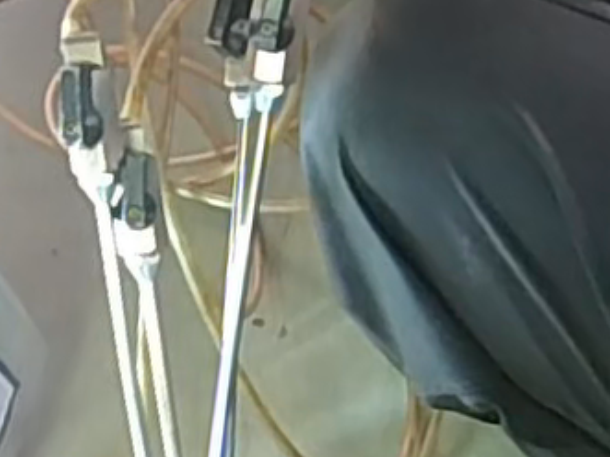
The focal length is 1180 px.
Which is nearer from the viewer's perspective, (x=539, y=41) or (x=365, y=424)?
(x=539, y=41)

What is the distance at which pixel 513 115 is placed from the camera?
47.7cm

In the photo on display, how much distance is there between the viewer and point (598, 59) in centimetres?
49.2

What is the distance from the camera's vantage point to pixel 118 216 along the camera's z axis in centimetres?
47.4

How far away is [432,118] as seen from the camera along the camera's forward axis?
48.0 cm

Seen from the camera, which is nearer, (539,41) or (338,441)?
(539,41)

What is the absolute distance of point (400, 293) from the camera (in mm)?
516

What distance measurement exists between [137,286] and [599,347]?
0.649 ft

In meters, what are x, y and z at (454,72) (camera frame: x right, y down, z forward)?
(0.061, -0.064, 0.482)

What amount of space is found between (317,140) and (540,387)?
0.150 m

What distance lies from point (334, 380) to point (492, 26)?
20.06 inches

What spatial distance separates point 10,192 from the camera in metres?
1.063

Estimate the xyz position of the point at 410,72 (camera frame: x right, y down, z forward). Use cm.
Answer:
(4.3, -6.4, 48.3)

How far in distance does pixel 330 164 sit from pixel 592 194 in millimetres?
115

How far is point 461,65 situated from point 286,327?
51.9 cm

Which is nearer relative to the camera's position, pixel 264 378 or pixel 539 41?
pixel 539 41

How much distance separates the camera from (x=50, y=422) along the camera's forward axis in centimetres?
94.5

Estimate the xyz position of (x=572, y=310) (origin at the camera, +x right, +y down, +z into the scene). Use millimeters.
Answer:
(113, 35, 495)

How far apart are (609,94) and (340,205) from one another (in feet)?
0.416

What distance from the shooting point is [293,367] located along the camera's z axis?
0.953 m

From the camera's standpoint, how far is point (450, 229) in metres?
0.493
